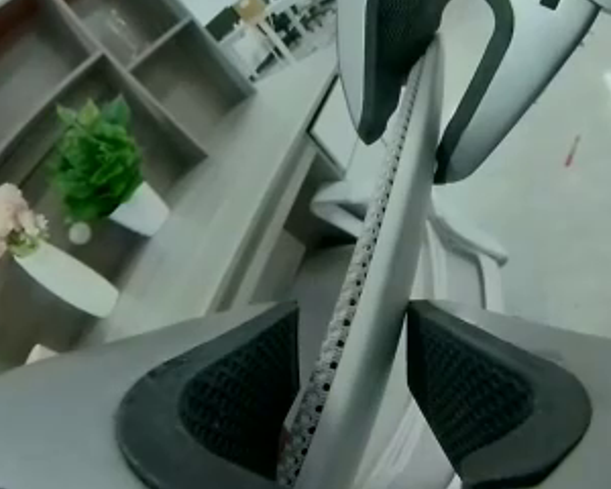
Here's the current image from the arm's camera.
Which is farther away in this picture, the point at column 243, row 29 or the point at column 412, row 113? The point at column 243, row 29
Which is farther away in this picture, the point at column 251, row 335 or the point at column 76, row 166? The point at column 76, row 166
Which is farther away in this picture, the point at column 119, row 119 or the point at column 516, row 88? The point at column 119, row 119
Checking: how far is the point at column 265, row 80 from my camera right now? 838 millimeters
